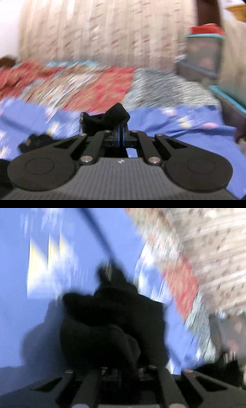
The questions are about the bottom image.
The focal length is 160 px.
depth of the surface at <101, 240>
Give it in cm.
Looking through the camera, the surface at <101, 240> is about 41.4 cm away.
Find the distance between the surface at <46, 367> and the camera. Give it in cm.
The range from the camera to the surface at <46, 367> is 18.0 cm.
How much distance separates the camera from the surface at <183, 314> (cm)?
The depth of the surface at <183, 314> is 63.6 cm.
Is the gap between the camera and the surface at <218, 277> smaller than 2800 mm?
Yes.
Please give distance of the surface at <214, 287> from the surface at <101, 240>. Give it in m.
As the crow flies, the surface at <214, 287> to the surface at <101, 240> is 1.257 m.
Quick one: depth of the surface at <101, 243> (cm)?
From where the picture was taken, the surface at <101, 243> is about 41.3 cm away.
